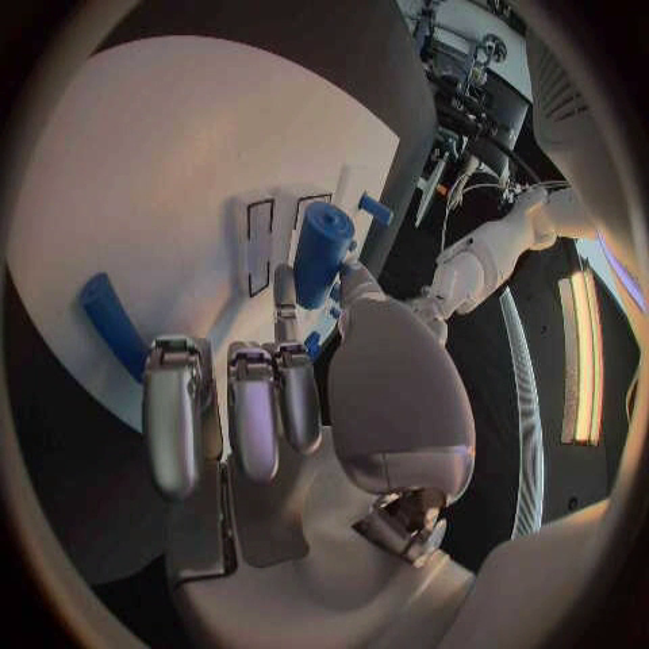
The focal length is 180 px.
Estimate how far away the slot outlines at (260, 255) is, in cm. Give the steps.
Actual size: about 5.5 cm
Edge pixels: (260, 202), (260, 292)
Size in pixels = 292 - 202 = 90 px
Depth = focal length * actual size / size in pixels = 180 * 5.5 / 90 = 11.0 cm
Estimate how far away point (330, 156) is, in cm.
13.0
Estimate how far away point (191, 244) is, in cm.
7.9
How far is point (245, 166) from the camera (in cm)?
8.2
